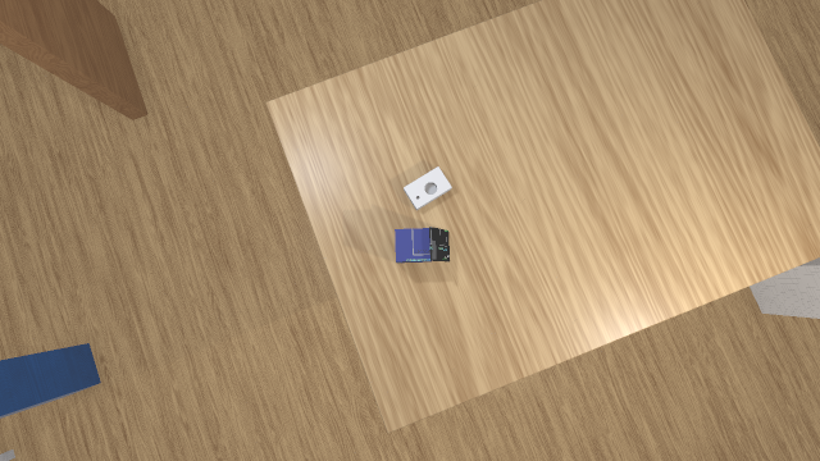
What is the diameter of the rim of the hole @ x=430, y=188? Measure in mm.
26

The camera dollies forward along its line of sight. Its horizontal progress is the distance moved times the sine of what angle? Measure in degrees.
7

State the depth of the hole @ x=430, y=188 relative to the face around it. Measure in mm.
15

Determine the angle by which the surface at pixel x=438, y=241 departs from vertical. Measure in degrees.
29

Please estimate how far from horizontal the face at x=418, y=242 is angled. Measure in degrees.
0

